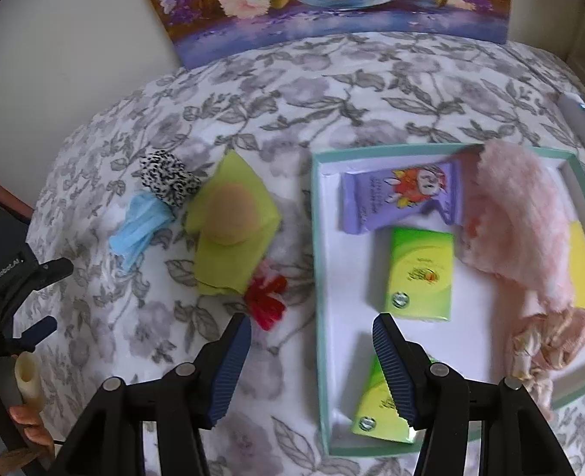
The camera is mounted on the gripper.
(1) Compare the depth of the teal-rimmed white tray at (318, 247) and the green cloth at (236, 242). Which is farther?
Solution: The green cloth.
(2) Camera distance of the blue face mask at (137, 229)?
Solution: 24.8 centimetres.
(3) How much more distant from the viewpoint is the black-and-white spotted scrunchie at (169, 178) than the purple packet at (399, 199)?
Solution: 4.9 centimetres.
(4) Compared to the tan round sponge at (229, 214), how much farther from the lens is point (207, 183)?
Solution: 4.5 centimetres.
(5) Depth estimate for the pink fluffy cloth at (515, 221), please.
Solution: 12.7 centimetres.
